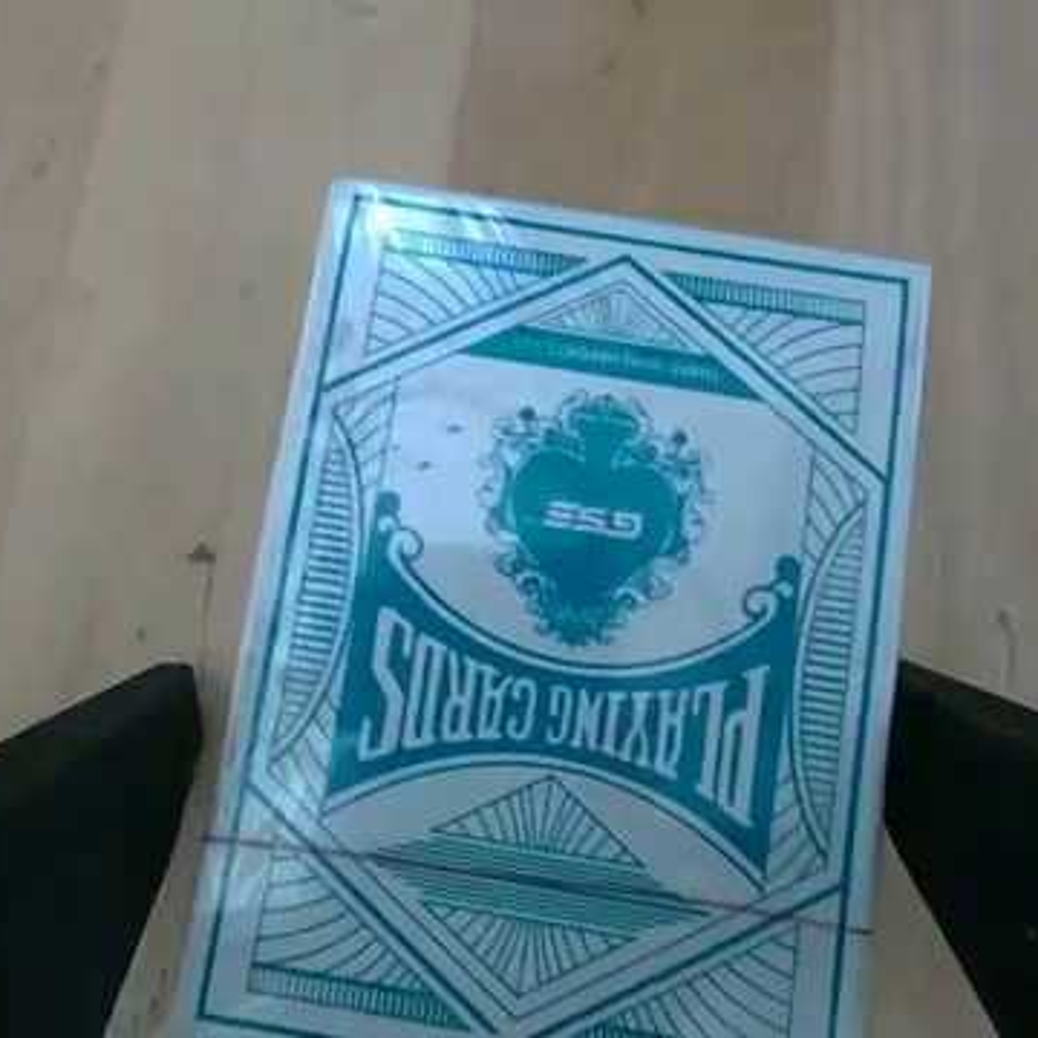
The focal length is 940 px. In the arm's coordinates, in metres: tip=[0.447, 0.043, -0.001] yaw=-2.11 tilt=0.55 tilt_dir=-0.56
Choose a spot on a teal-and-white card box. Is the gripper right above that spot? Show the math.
Teal-and-white card box: at (543, 831)
Going straight down, the gripper lands at: (517, 691)
Gap right in the picture ≈ 0.000 m
Gap up in the picture ≈ -0.014 m
Picture right, in the arm's axes = (cos(yaw), sin(yaw)) = (cos(-2.11), sin(-2.11)) = (-0.513, -0.858)
Picture up, in the arm's axes = (-sin(yaw), cos(yaw)) = (0.858, -0.513)
Move = gap right * picture right + gap up * picture up = 0.000 * (-0.513, -0.858) + (-0.014) * (0.858, -0.513) = (-0.012, 0.007) m
Target = tip + move = (0.447, 0.043) + (-0.012, 0.007) = (0.435, 0.050) m
Distance to move = sqrt((-0.012)^2 + 0.007^2) = 0.014 m
Lined up (within 0.02 m)? 0.014 < 0.02, so yes
